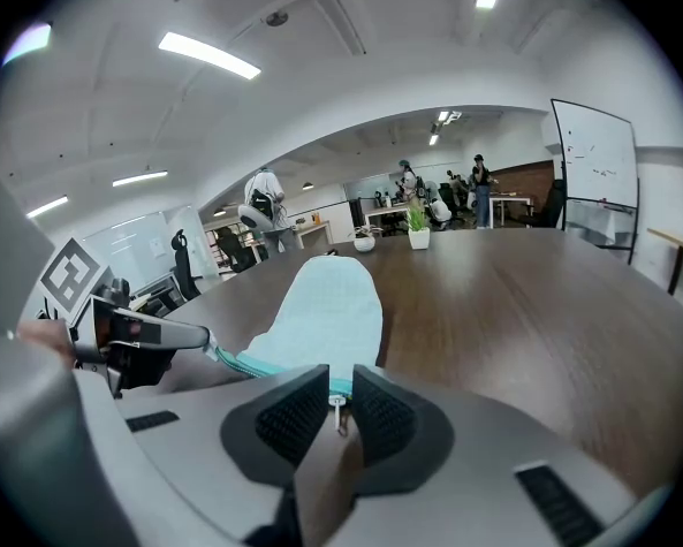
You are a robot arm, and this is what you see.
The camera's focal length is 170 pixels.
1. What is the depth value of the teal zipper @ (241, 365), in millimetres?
Approximately 152 mm.
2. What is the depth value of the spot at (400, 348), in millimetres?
Approximately 161 mm.
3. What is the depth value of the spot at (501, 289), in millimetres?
Approximately 194 mm.
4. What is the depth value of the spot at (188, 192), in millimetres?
Approximately 3707 mm.
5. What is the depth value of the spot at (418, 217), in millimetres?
Approximately 407 mm.
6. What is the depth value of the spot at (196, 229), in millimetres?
Approximately 4163 mm.
